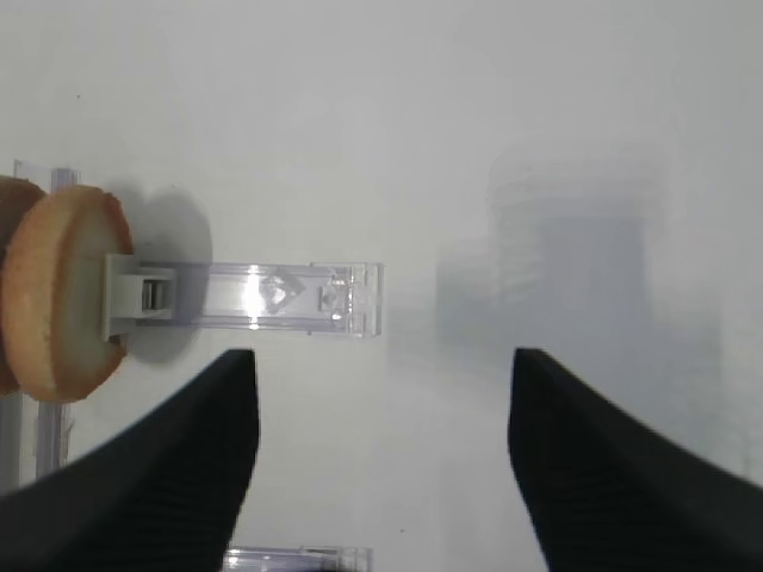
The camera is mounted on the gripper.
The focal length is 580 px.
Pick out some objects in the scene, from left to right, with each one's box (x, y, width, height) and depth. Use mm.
brown bread bun: [0, 186, 132, 216]; 218 mm
brown bread bun: [0, 175, 45, 221]; 244 mm
clear plastic rail: [13, 161, 67, 317]; 314 mm
white plastic clip: [103, 254, 73, 87]; 268 mm
clear plastic rail: [137, 262, 246, 75]; 305 mm

